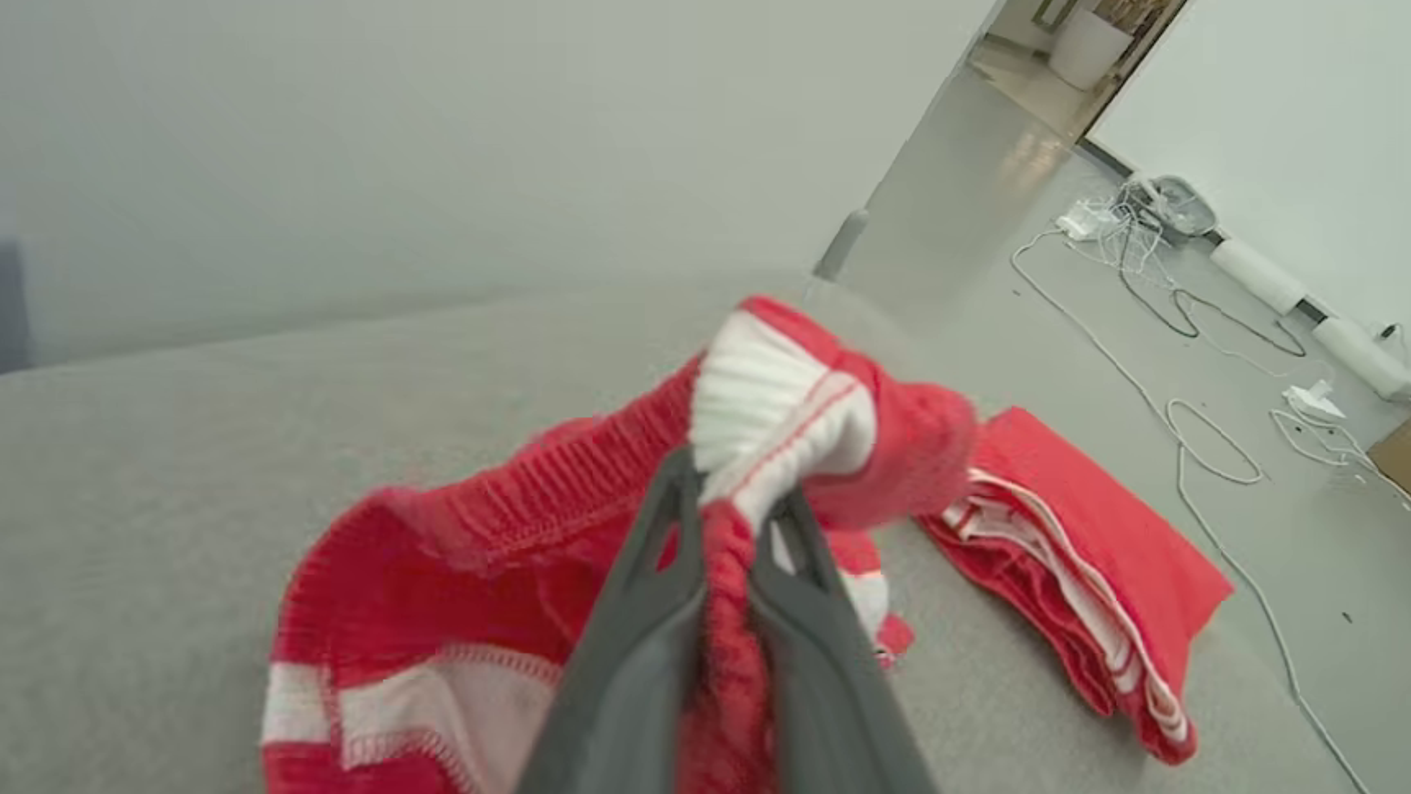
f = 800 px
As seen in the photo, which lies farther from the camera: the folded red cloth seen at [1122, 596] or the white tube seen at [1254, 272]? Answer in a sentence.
The more distant is the white tube.
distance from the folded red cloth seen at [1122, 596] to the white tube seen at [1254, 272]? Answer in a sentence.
I'd say 3462mm.
